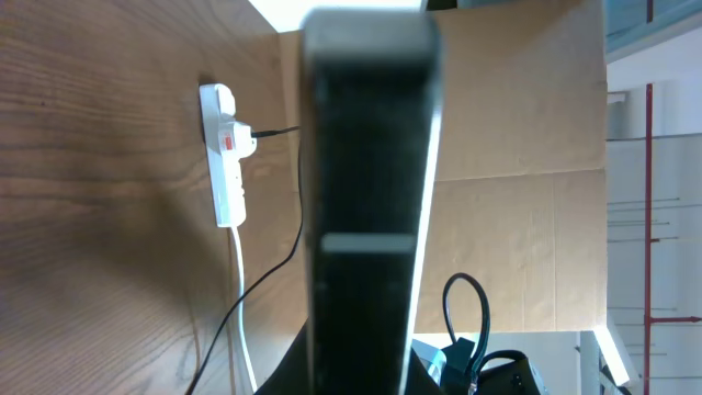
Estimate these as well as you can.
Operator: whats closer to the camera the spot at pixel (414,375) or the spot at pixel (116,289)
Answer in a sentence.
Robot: The spot at pixel (414,375) is in front.
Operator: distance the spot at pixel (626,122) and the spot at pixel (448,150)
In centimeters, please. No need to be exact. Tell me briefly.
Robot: About 304 cm apart.
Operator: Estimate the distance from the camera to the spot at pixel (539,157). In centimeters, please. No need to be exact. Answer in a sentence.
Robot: That's 88 cm.
